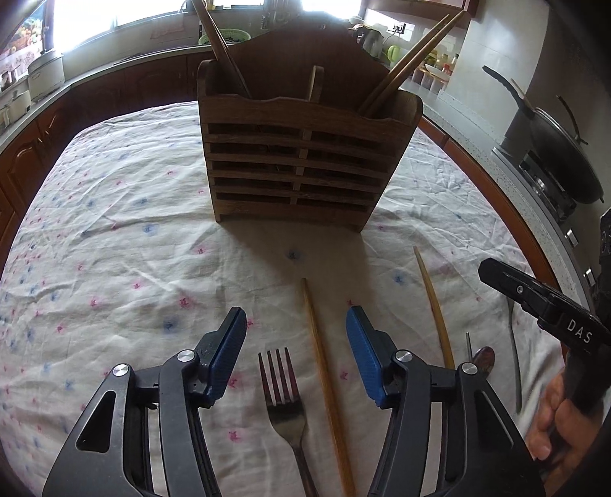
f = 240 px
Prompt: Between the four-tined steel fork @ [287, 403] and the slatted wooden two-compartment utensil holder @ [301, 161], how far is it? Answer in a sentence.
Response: The 3D distance between the slatted wooden two-compartment utensil holder @ [301, 161] and the four-tined steel fork @ [287, 403] comes to 164 millimeters.

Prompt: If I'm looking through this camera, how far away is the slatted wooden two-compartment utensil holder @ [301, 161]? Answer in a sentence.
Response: The distance from the camera to the slatted wooden two-compartment utensil holder @ [301, 161] comes out to 159 millimeters.

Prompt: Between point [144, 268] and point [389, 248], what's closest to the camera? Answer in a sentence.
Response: Between point [144, 268] and point [389, 248], the one closer to the camera is point [144, 268].

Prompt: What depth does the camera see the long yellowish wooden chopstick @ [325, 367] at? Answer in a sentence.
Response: Judging by eye, the long yellowish wooden chopstick @ [325, 367] is 144 millimeters from the camera.

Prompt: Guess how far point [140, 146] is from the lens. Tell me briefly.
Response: In camera coordinates, point [140, 146] has a depth of 263 millimeters.

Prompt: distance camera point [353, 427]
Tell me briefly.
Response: The scene depth at point [353, 427] is 122 millimeters.

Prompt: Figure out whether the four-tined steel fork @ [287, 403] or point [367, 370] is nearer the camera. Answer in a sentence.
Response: Of the two, point [367, 370] and the four-tined steel fork @ [287, 403], the one nearest the camera is point [367, 370].

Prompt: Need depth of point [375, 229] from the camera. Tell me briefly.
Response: The camera sees point [375, 229] at a depth of 229 millimeters.

